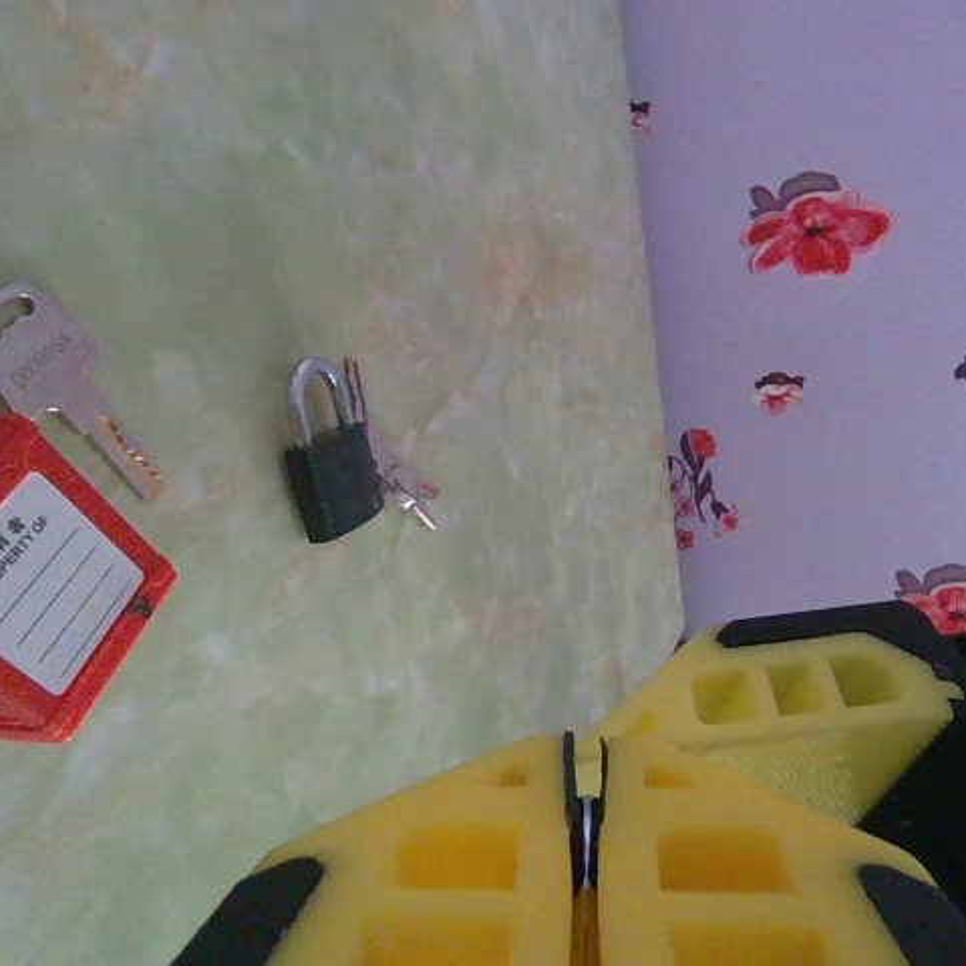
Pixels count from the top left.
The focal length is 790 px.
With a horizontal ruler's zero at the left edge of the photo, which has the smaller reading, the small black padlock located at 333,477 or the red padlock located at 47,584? the red padlock
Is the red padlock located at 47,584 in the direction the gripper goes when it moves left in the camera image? yes
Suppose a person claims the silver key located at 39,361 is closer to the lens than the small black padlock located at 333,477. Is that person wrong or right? right
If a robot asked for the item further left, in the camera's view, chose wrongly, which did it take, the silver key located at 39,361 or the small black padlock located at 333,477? the small black padlock
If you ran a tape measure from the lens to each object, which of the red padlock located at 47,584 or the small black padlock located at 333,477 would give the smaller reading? the red padlock
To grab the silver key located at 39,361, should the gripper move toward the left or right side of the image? left
